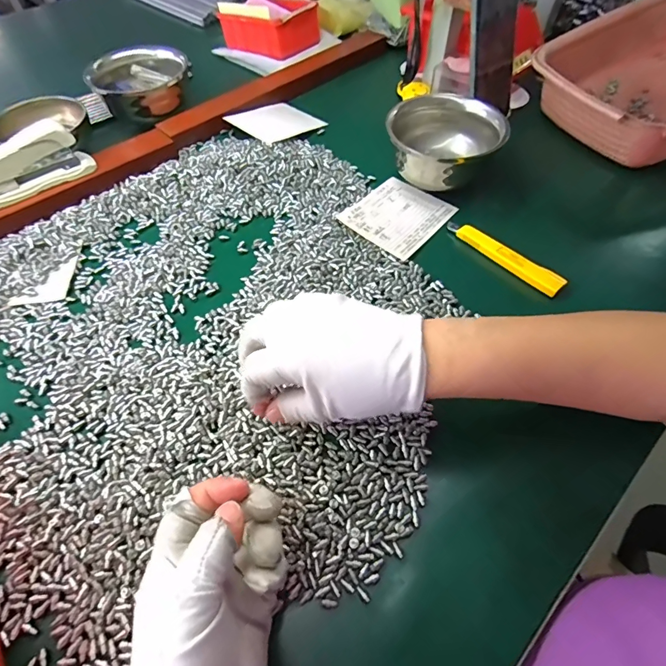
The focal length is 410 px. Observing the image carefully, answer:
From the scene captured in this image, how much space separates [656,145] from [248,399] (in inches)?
20.10

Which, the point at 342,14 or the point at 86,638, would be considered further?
the point at 342,14

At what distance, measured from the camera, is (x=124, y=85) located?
54.1 cm

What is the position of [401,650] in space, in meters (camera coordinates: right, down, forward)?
(0.040, 0.187, 0.241)

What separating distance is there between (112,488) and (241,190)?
0.33 metres

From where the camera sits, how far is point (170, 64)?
0.55 m

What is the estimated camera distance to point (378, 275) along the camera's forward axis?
398 mm

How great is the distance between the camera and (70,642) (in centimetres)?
23.9

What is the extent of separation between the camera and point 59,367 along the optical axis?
0.35 m

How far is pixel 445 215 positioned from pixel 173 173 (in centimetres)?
31.3

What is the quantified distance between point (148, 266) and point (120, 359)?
0.11m

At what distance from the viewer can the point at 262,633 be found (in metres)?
0.22

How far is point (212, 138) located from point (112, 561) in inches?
19.38

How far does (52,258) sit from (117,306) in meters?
0.10

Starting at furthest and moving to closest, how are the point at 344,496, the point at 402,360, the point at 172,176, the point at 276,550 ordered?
the point at 172,176, the point at 344,496, the point at 402,360, the point at 276,550

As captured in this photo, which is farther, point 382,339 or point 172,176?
point 172,176

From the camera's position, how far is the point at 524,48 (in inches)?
23.82

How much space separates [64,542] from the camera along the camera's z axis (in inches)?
10.56

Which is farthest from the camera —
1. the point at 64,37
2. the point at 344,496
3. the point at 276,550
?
the point at 64,37

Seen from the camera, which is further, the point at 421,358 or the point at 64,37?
the point at 64,37

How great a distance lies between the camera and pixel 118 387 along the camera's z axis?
0.34 m

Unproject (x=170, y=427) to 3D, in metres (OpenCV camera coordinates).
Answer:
(-0.123, 0.072, 0.312)

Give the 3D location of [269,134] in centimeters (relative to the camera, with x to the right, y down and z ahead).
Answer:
(-8.5, -26.5, 54.8)
